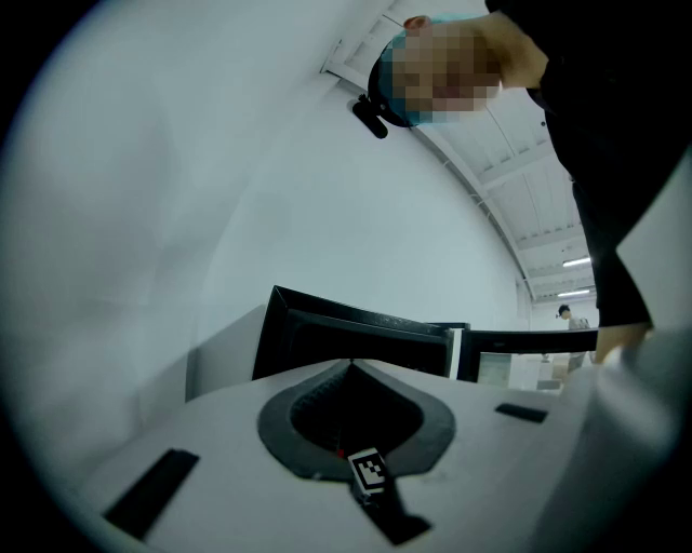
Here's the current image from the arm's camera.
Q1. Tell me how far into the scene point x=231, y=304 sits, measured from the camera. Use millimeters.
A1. 395 mm

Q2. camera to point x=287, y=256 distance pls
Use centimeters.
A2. 50.4 cm

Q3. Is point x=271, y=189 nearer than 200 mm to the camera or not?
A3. no

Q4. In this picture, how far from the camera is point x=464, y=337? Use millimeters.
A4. 283 mm

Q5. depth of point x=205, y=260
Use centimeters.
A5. 35.9 cm

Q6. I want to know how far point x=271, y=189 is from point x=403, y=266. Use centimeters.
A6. 67.2 cm

